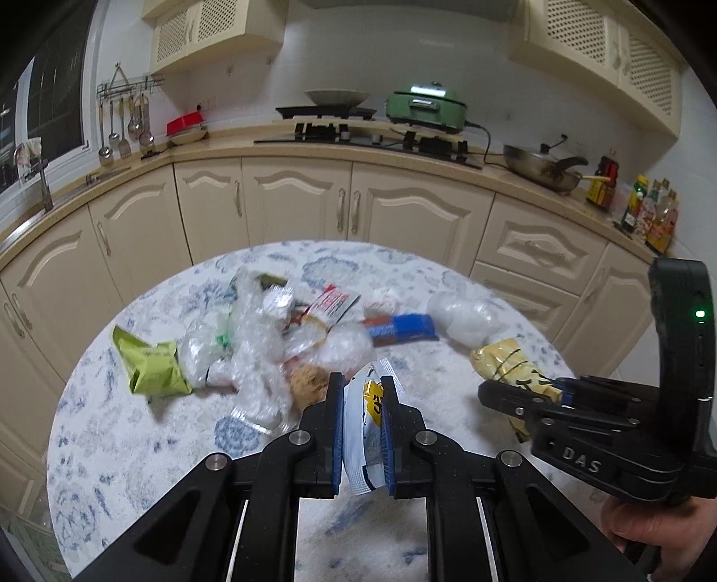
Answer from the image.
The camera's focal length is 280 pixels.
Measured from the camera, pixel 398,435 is 8.1 centimetres away.
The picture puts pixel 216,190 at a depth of 93.4 centimetres.
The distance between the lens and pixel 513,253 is 77.1 centimetres.
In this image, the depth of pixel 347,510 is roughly 15.7 centimetres.
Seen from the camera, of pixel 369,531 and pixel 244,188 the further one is pixel 244,188.
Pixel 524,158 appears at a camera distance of 75.8 centimetres.
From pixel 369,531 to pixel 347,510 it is 2.2 centimetres.
